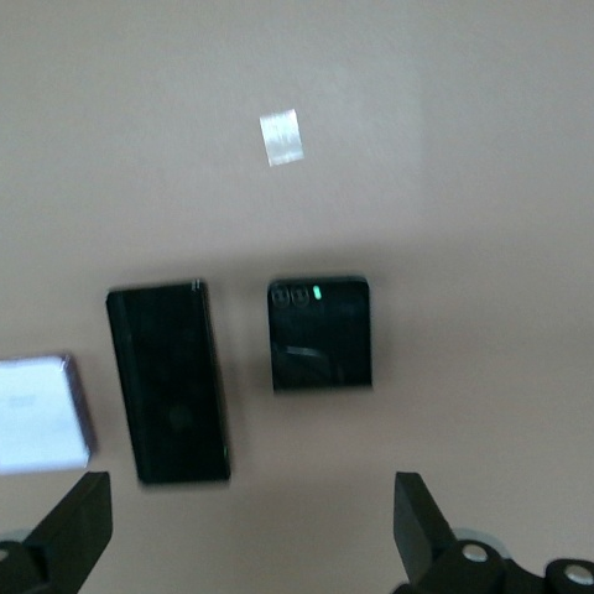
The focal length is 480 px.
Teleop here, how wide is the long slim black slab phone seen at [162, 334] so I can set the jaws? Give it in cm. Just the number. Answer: 7.3
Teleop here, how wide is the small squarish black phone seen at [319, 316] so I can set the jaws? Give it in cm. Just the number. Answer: 6.8
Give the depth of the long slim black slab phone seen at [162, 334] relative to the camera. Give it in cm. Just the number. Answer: 34.0
